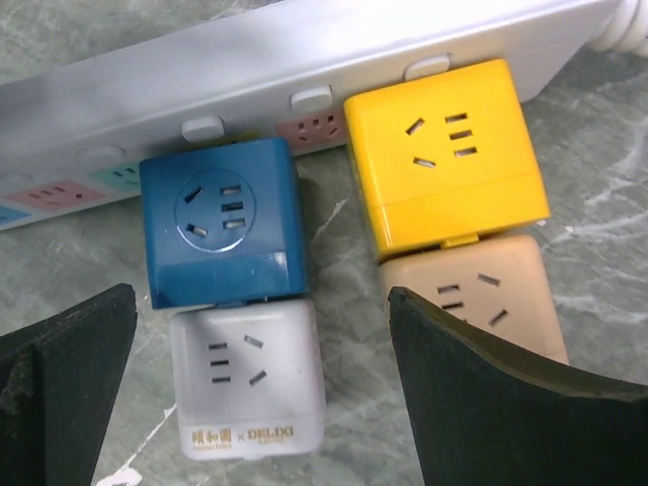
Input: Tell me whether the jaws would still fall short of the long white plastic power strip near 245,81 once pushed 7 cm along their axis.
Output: No
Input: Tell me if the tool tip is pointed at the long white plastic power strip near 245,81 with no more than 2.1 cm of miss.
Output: No
